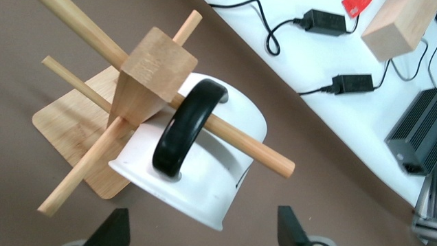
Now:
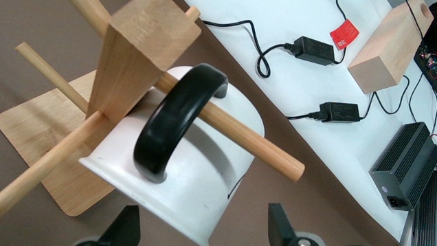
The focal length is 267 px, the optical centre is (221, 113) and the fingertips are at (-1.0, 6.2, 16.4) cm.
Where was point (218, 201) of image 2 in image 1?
[227, 191]
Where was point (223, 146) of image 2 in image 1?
[228, 146]
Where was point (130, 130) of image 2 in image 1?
[149, 137]
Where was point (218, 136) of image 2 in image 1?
[222, 141]
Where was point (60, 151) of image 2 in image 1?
[93, 155]
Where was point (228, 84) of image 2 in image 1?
[229, 92]
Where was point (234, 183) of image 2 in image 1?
[241, 174]
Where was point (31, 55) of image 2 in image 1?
[55, 66]
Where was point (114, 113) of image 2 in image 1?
[133, 119]
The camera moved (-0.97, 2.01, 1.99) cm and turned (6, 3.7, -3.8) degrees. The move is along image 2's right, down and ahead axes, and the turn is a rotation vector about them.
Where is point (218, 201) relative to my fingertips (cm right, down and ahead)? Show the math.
In image 1: (227, 191)
Lens distortion: small
With the camera's turn undone = (227, 191) rotated by (-6, -3.7, 3.8) degrees = (203, 222)
Parallax in y = 222 - 201 = 21 px
Pixels from centre = 222 - 113 = 109 px
Depth = (focal length * move down - pixels from centre * move ahead) / parallax = (267 * 2.01 - 109 * 1.99) / 21 = (536.67 - 216.91) / 21 = 319.76 / 21 = 15.2 cm
Right of the camera = (x - centre x) * depth / focal length = (218 - 221) * 15.2 / 267 = -0.2 cm
Down from the camera = (y - centre y) * depth / focal length = (201 - 113) * 15.2 / 267 = 5.0 cm
Offset = (right, down, depth) - fingertips = (-0.2, 5.0, 15.2) - (-1.0, 6.2, 16.4) = (0.8, -1.2, -1.2) cm
Between the fingers? maybe
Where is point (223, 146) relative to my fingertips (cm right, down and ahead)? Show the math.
In image 1: (228, 146)
Lens distortion: small
With the camera's turn undone = (228, 146) rotated by (-6, -3.7, 3.8) degrees = (208, 175)
Parallax in y = 175 - 146 = 29 px
Pixels from centre = 175 - 113 = 62 px
Depth = (focal length * move down - pixels from centre * move ahead) / parallax = (267 * 2.01 - 62 * 1.99) / 29 = (536.67 - 123.38) / 29 = 413.29 / 29 = 14.3 cm
Right of the camera = (x - centre x) * depth / focal length = (223 - 221) * 14.3 / 267 = 0.1 cm
Down from the camera = (y - centre y) * depth / focal length = (146 - 113) * 14.3 / 267 = 1.8 cm
Offset = (right, down, depth) - fingertips = (0.1, 1.8, 14.3) - (-1.0, 6.2, 16.4) = (1.1, -4.4, -2.1) cm
Between the fingers? no
